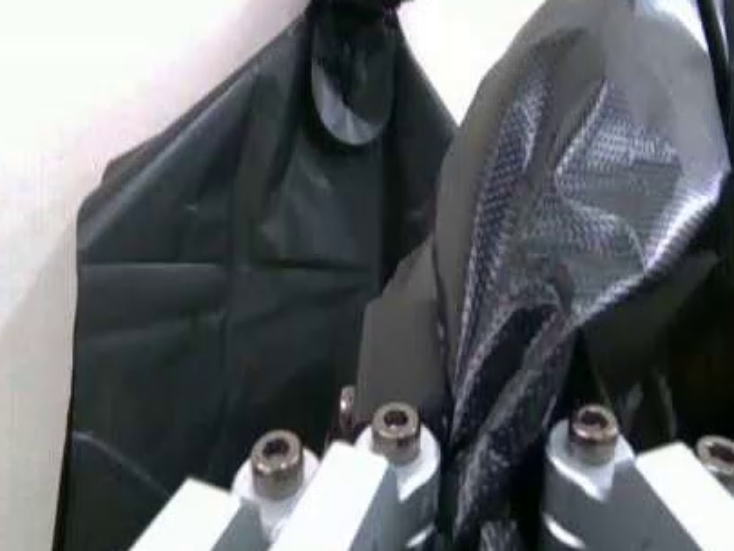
Tell me the distance between the camera and pixel x=309, y=394. Answer: 38.0 centimetres
Tell me the distance between the camera and pixel x=118, y=185. Answer: 29.2 centimetres
Tell me the distance between the camera and the crinkled garbage bag at x=684, y=176. Answer: 9.9 centimetres
Tell me the distance between the camera and pixel x=466, y=484. Answer: 9.6 centimetres
Tell me the distance between the camera and pixel x=631, y=218. Answer: 9.8 centimetres
Tell me the distance between the camera and pixel x=0, y=187. Answer: 31.5 centimetres
Judging from the image, how far is the crinkled garbage bag at x=684, y=176 from pixel x=309, y=394? Answer: 30.4 centimetres
Please report the distance between the lens and pixel x=423, y=390. Answer: 10.5 centimetres
